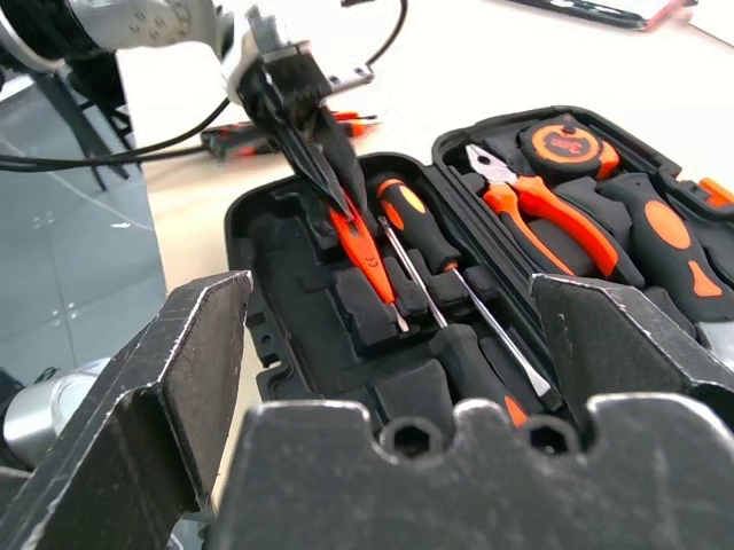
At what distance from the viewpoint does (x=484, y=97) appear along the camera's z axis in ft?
1.392

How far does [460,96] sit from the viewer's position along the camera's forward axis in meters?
0.428

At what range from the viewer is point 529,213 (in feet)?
0.953

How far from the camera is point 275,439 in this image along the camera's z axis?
4.6 cm

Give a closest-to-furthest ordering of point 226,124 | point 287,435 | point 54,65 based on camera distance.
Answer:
point 287,435 → point 54,65 → point 226,124

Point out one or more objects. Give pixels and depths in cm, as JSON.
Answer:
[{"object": "orange-black utility knife", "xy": [247, 140], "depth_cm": 37.8}, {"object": "table", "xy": [482, 69], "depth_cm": 46.1}]

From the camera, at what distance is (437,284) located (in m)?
0.250

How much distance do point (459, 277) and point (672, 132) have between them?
0.258m

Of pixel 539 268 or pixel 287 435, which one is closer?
pixel 287 435

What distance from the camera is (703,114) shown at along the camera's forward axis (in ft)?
1.272

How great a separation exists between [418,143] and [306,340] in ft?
0.681

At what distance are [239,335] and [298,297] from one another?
18.0cm

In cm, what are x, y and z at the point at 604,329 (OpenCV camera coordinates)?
(3.9, 1.0, 7.4)

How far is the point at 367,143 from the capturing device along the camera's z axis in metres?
0.386

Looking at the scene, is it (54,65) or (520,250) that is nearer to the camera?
(520,250)

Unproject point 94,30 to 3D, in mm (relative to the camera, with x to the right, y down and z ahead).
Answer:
(-166, -147, 279)

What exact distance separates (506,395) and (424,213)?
0.124 metres

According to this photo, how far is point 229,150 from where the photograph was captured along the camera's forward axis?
1.241ft
